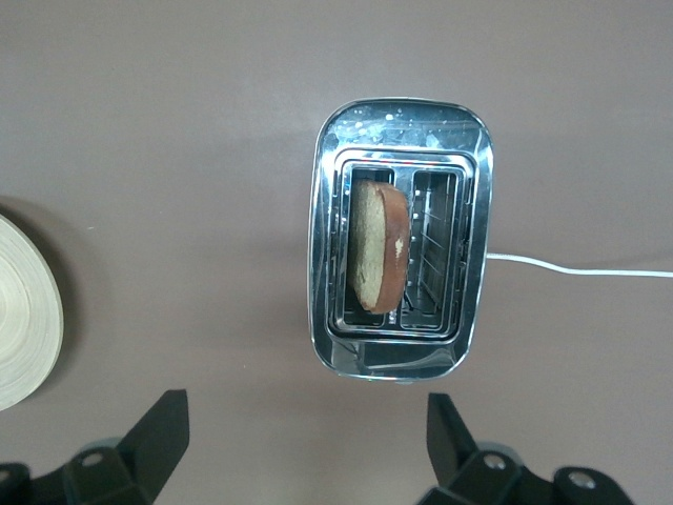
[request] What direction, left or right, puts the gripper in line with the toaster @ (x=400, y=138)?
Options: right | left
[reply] right
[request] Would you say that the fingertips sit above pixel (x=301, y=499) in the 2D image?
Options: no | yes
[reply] yes
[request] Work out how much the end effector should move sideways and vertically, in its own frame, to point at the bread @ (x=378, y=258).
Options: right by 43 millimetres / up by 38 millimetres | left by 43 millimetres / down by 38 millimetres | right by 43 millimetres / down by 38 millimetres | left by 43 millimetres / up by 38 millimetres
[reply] right by 43 millimetres / up by 38 millimetres
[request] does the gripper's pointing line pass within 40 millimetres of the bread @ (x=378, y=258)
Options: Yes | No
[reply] No
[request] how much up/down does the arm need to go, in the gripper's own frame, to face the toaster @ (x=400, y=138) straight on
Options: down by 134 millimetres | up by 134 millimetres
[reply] up by 134 millimetres
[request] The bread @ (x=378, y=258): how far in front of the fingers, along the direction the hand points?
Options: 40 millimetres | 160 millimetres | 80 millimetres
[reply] 160 millimetres
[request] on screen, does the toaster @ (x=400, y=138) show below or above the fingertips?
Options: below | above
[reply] above
